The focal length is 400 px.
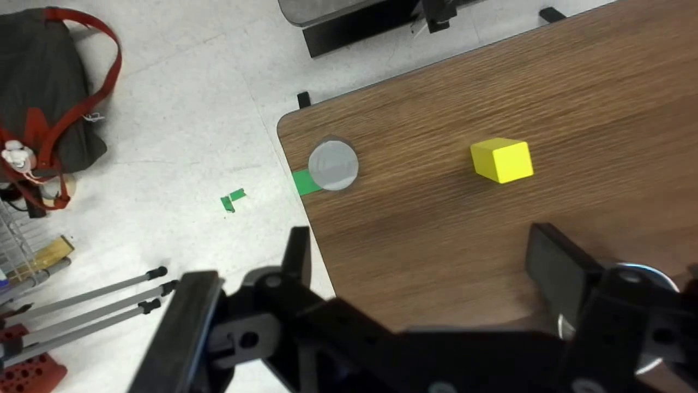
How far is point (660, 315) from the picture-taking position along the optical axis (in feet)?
0.350

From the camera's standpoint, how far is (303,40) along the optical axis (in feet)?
3.336

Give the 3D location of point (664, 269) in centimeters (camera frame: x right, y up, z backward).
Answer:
(33.7, -7.7, -42.9)

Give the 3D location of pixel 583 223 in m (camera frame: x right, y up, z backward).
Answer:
(0.245, -0.028, -0.419)

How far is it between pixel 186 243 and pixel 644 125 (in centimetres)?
108.0

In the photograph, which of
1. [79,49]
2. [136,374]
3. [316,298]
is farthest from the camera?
[79,49]

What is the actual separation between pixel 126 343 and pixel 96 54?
2.811 ft

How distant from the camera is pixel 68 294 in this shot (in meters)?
1.176

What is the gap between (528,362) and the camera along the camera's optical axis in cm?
8.5

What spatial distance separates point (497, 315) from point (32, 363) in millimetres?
1398

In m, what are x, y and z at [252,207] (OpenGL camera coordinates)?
(-0.271, -0.028, -1.115)

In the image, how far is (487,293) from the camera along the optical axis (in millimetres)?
434

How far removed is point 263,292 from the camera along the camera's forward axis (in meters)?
0.110

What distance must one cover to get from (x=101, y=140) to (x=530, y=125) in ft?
3.352

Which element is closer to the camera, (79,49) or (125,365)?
(79,49)

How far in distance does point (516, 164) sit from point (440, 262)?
0.137m

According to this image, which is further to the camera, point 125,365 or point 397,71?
point 125,365

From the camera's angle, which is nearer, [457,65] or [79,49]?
[457,65]

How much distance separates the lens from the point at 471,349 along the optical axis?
0.089 metres

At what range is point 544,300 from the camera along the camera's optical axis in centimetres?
43.6

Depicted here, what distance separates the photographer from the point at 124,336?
1249mm

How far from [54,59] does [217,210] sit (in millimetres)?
502

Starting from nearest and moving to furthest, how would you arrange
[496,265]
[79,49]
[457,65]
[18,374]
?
[457,65] → [496,265] → [79,49] → [18,374]
